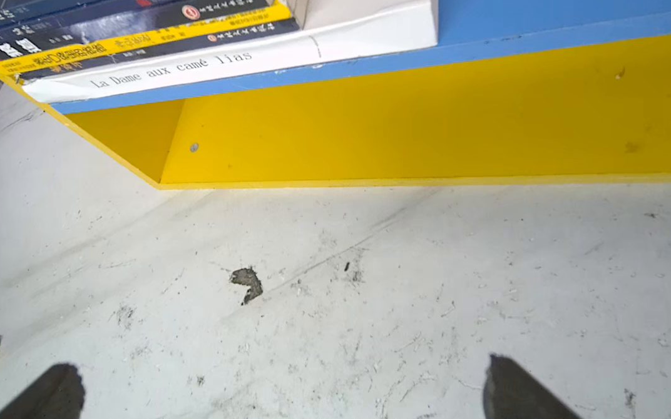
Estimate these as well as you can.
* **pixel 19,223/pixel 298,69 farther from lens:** pixel 19,223
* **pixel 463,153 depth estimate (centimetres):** 31.9
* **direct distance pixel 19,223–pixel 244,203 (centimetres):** 30.1
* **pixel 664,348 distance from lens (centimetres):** 26.0
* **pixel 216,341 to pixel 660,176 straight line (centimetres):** 31.1
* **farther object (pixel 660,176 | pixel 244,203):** pixel 244,203
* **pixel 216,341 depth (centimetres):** 33.4
